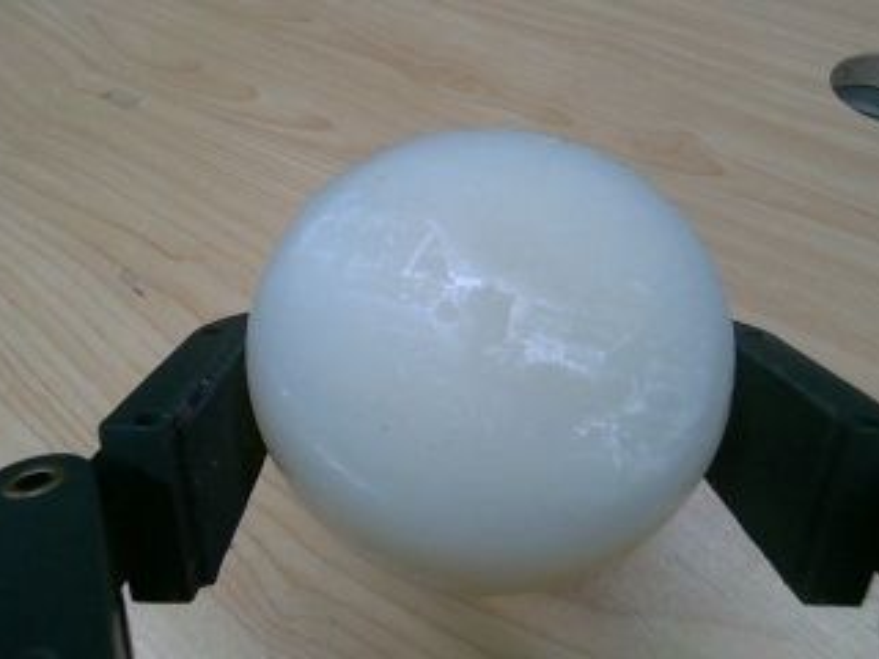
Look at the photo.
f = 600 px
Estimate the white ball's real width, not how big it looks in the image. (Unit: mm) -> Approx. 61 millimetres
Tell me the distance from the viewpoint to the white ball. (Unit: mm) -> Approx. 70 millimetres
